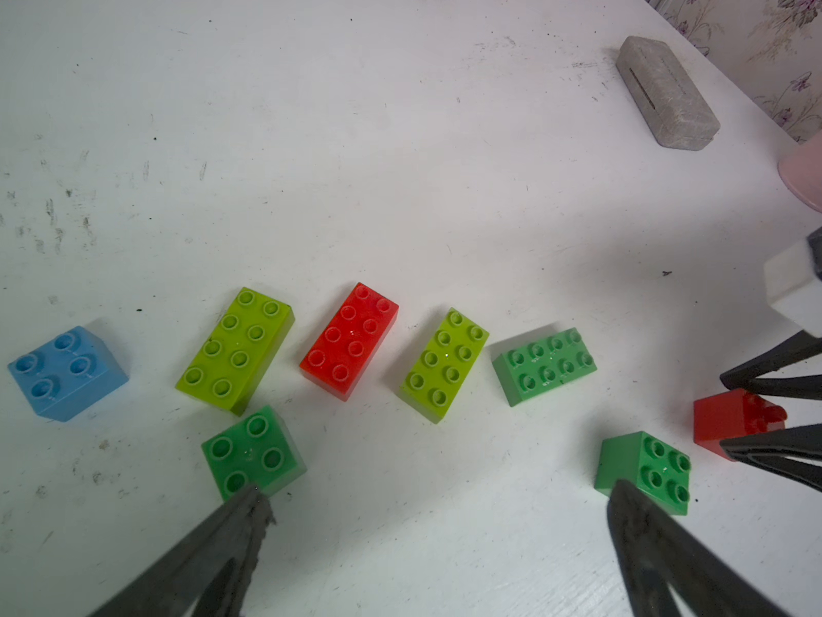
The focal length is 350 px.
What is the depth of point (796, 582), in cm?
22.5
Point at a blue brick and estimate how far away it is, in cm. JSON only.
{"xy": [65, 376], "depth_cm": 17.4}
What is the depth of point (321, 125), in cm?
31.2
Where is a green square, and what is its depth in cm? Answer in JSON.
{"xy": [637, 459], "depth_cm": 20.0}
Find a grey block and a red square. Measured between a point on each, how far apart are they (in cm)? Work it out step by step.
Grey block: at (682, 121), depth ≈ 39.2 cm
Red square: at (336, 361), depth ≈ 20.7 cm
Offset in the image plane ≈ 40.5 cm
Depth offset = 39.2 - 20.7 = 18.5 cm
Distance = √(offset in the image plane² + depth offset²) = √(40.5² + 18.5²) = 44.5 cm
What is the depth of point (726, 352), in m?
0.297
